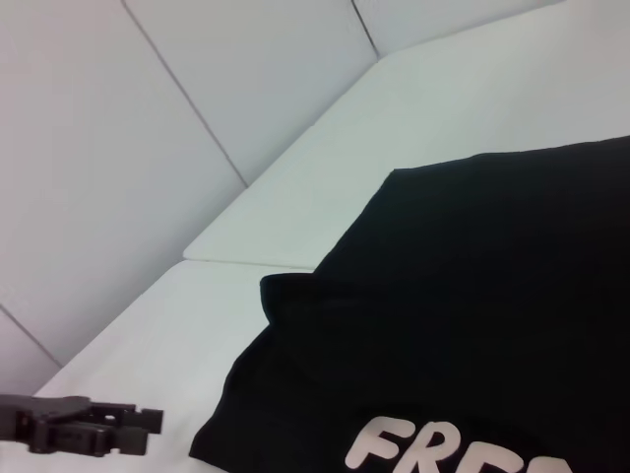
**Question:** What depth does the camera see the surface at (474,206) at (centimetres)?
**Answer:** 58 centimetres

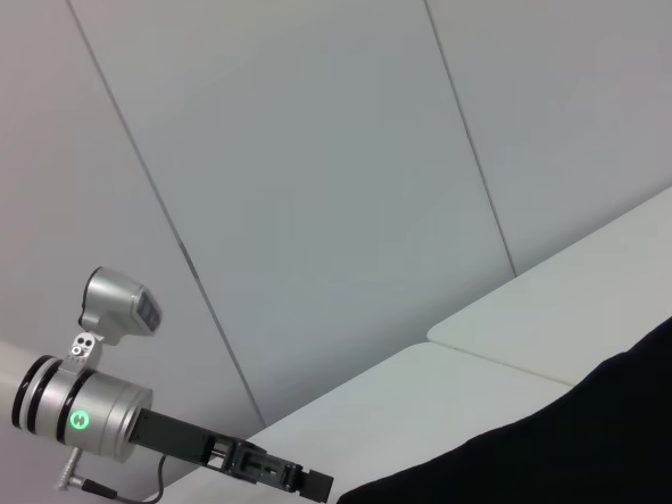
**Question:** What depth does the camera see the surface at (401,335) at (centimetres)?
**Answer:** 89 centimetres

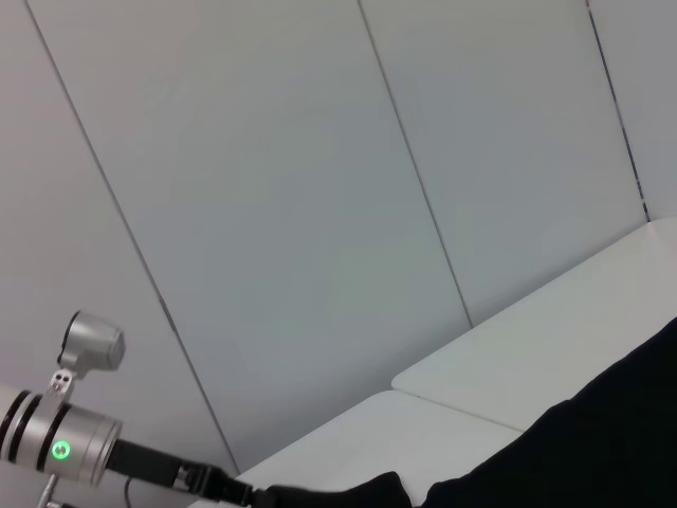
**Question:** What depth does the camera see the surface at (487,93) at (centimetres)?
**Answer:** 95 centimetres

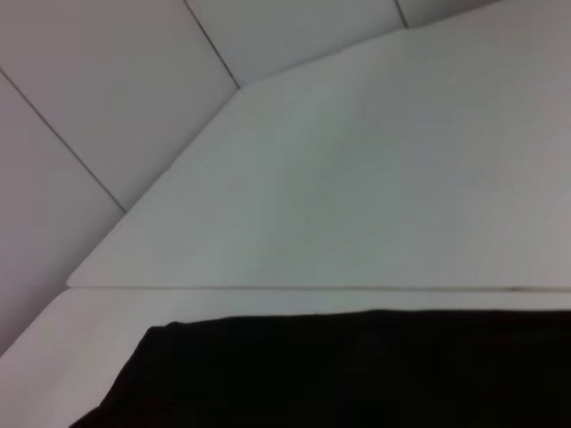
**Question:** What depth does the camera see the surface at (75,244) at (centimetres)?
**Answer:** 92 centimetres

